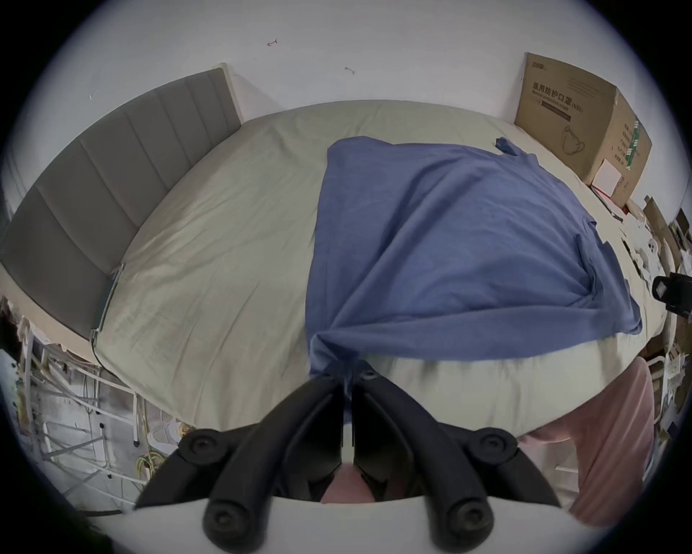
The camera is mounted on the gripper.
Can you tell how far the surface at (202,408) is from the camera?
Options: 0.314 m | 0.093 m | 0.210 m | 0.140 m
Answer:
0.140 m
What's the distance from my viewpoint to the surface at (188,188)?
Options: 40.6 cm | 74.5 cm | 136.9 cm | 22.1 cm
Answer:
40.6 cm
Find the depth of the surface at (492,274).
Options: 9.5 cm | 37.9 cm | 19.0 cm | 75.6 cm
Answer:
19.0 cm
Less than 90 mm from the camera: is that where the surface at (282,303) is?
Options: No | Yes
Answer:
No
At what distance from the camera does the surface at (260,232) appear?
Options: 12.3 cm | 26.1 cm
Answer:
26.1 cm
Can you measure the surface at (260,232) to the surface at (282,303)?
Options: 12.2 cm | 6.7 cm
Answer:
12.2 cm
